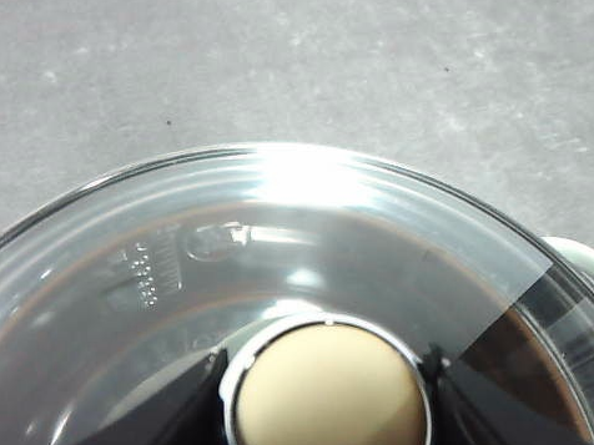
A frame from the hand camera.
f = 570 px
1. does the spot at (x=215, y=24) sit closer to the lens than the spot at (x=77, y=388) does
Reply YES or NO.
NO
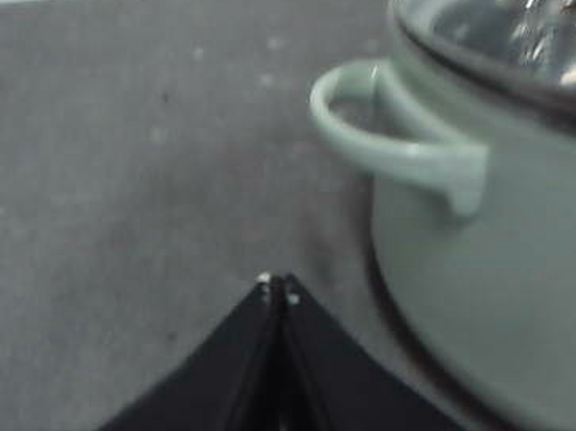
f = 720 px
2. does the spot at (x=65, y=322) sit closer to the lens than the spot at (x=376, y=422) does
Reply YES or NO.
NO
